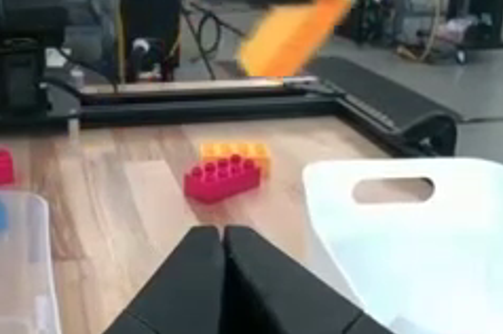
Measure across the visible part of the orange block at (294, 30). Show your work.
Actual size ≈ 3.5 cm
Opposite edges: (270, 9), (315, 48)
Apparent size = sqrt((315 - 270)^2 + (48 - 9)^2) = 60 px
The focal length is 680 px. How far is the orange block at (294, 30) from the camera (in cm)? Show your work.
Distance = focal length * actual size / apparent size = 680 * 3.5 / 60 = 39.7 cm
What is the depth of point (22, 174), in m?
0.633
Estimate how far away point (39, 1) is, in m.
0.692
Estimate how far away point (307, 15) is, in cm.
39.0
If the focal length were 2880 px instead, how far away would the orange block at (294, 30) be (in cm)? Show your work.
Distance = focal length * actual size / apparent size = 2880 * 3.5 / 60 = 168.0 cm
